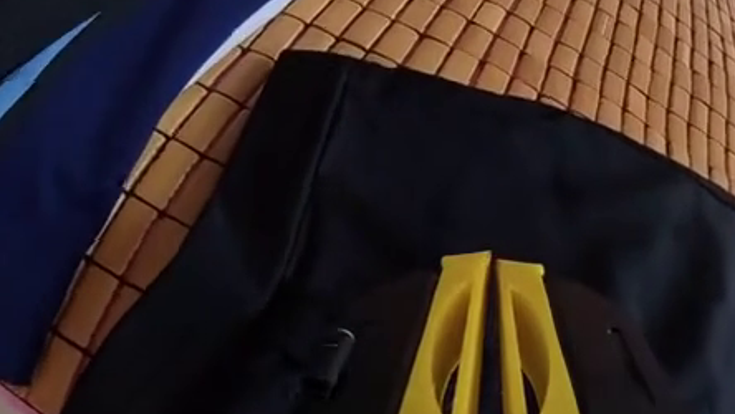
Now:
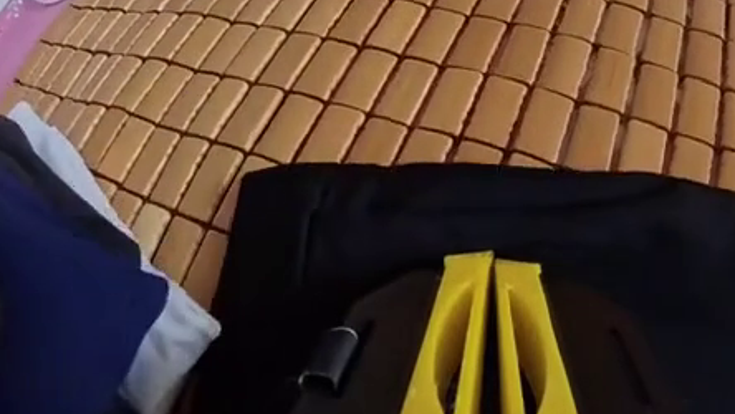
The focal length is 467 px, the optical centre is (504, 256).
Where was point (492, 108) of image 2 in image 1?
out of view
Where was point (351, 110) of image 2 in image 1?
out of view
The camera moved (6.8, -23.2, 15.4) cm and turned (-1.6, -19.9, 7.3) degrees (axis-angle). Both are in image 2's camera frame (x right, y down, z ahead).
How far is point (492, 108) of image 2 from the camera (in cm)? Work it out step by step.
In image 1: out of view, so can't triangulate
Depth ≈ 21.9 cm
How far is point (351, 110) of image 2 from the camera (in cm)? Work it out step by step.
In image 1: out of view, so can't triangulate
Depth ≈ 21.8 cm
